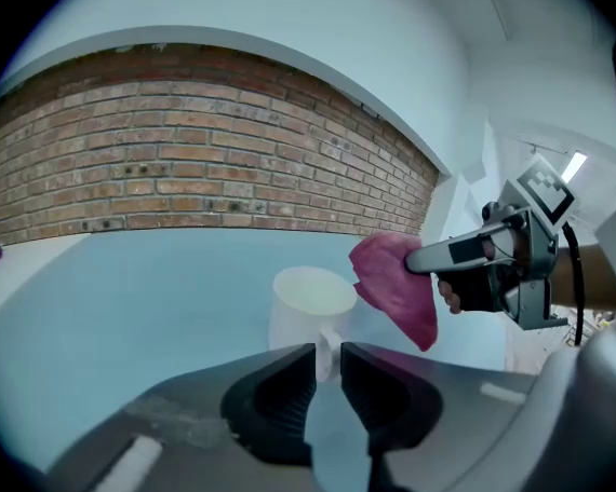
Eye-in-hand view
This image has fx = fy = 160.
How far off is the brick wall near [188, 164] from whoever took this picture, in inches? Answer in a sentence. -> Seen from the camera, the brick wall near [188, 164] lies at a depth of 15.6 inches.
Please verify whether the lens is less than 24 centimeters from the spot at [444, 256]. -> yes
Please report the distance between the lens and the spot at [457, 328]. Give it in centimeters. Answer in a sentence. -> From the viewpoint of this photo, the spot at [457, 328] is 23.1 centimeters away.
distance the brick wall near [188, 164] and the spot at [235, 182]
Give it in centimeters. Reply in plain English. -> Straight-line distance, the brick wall near [188, 164] to the spot at [235, 182]: 14.8 centimeters.
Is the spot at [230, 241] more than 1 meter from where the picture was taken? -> no
